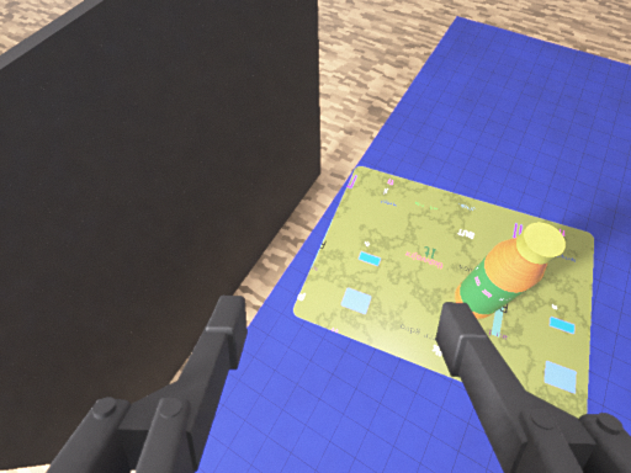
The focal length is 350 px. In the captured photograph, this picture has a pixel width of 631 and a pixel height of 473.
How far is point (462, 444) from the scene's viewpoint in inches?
13.14

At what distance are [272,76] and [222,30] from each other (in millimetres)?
196

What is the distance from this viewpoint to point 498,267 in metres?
0.305

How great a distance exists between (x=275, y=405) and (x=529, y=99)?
1.857 ft

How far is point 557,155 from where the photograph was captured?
0.494 metres

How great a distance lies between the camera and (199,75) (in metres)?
0.578

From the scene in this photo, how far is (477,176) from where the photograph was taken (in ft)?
1.577

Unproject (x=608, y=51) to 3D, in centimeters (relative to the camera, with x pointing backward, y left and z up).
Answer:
(-160.8, -132.7, 84.1)

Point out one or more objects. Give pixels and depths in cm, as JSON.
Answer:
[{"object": "bottle", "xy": [510, 269], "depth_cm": 29.5}]

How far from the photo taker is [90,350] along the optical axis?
2.107 feet

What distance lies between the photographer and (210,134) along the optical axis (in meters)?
0.668

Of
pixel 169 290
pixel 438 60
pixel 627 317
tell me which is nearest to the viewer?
pixel 627 317

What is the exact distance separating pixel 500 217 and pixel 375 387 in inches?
10.37

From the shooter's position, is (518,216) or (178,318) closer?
(518,216)

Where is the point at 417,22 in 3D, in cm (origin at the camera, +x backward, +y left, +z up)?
(-174.8, -50.1, 105.3)

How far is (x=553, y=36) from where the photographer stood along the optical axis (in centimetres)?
166.9

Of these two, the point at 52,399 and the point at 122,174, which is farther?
the point at 52,399

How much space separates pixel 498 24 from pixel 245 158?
64.23 inches
